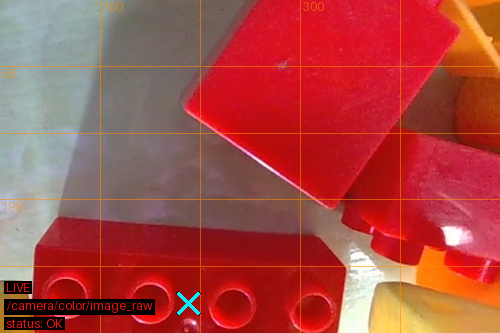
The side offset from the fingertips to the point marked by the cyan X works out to 0.002 m to the left.
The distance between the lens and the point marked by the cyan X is 0.094 m.
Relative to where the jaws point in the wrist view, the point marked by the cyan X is 0.004 m down.
